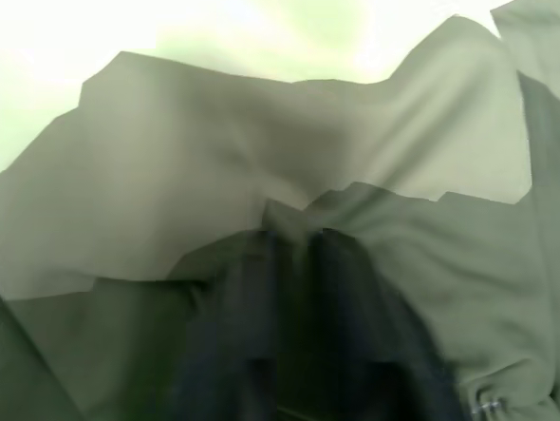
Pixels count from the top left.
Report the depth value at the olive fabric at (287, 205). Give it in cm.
About 9 cm from the camera.
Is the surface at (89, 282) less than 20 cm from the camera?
Yep.
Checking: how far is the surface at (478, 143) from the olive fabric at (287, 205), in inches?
That's roughly 2 in.
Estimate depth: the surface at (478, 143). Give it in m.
Maybe 0.10 m.
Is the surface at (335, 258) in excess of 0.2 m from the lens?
Nope.
